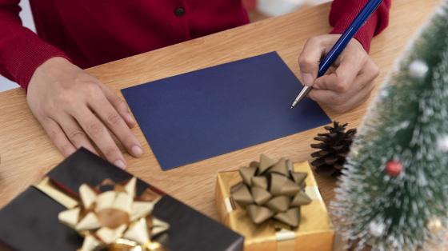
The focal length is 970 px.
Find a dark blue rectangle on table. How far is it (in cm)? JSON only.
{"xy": [221, 109], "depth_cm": 101.1}
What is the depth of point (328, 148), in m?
0.929
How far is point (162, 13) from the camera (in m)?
1.187
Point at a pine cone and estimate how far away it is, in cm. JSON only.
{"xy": [332, 149], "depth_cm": 92.5}
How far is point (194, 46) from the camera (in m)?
1.093
